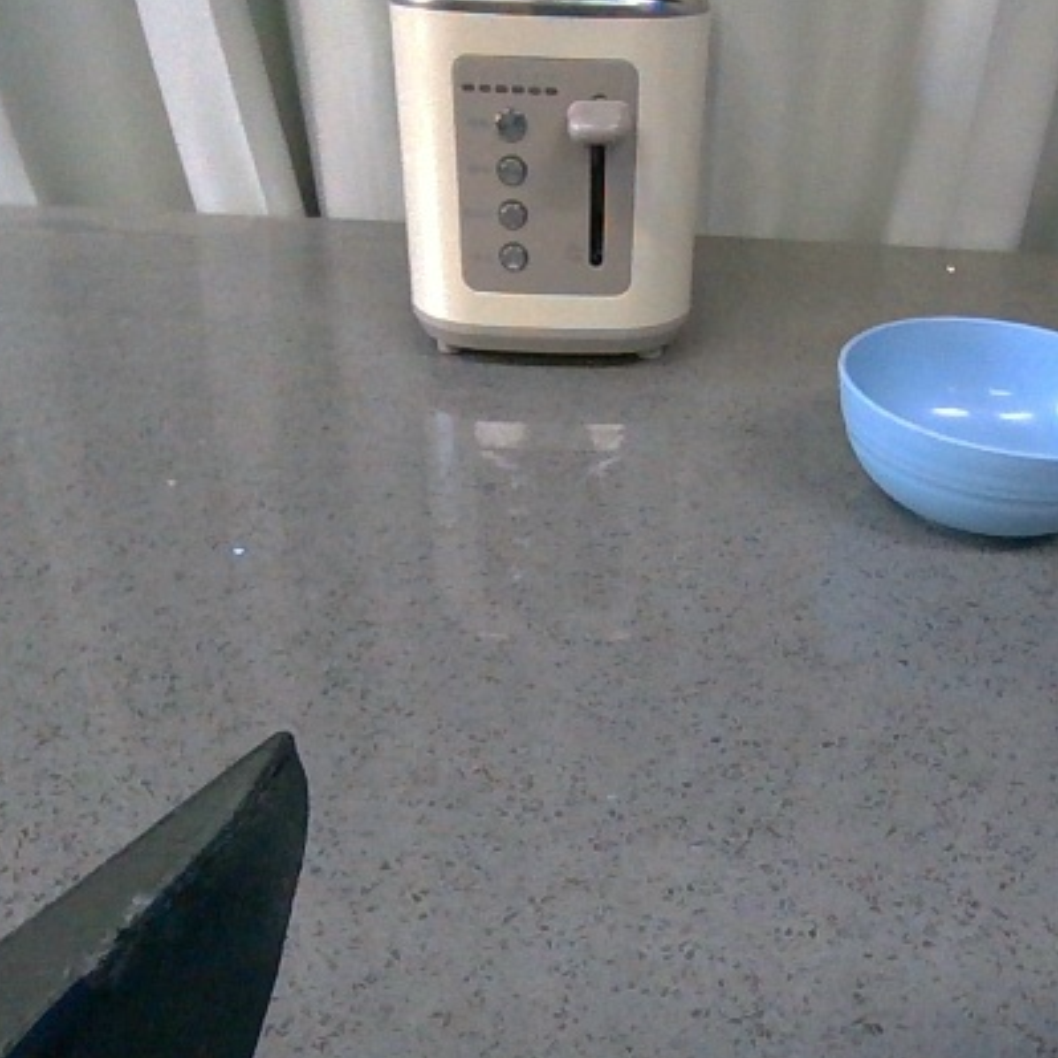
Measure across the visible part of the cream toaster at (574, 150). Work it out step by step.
True size ≈ 14.3 cm
Endpoints: (400, 147), (697, 153)
Apparent size = √((697 − 400)² + (153 − 147)²) = 297 px
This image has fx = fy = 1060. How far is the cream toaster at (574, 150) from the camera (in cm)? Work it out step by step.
Distance = focal length × true size / apparent size = 1060 × 14.3 / 297 = 51.0 cm
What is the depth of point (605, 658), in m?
0.358
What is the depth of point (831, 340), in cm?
61.2
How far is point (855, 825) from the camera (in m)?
0.300
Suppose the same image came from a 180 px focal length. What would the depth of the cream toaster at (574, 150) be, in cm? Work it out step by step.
Distance = focal length × true size / apparent size = 180 × 14.3 / 297 = 8.7 cm
